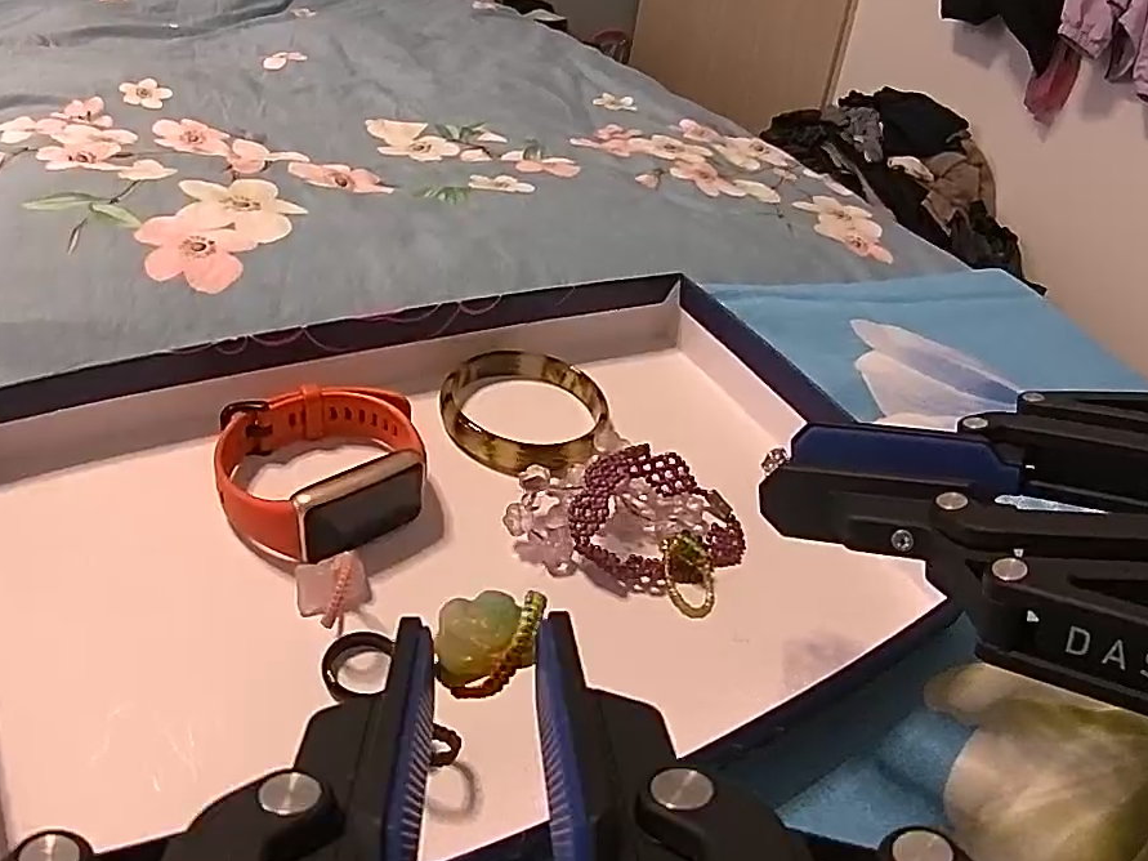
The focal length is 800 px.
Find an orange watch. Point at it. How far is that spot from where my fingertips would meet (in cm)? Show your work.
Where the fingertips would meet: pixel (478, 645), depth: about 13.1 cm
Orange watch: pixel (344, 511), depth: about 22.1 cm
Forward = object depth - fingertip depth = 22.1 - 13.1 = 9.0 cm
Right of the fingertips: about -3.8 cm
Down from the fingertips: about -1.4 cm
Distance = sqrt(forward^2 + right^2 + down^2) = sqrt(9.0^2 + (-3.8)^2 + (-1.4)^2) = 9.9 cm
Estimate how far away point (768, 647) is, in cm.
22.3
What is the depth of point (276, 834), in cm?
7.2
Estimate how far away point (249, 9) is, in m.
1.312
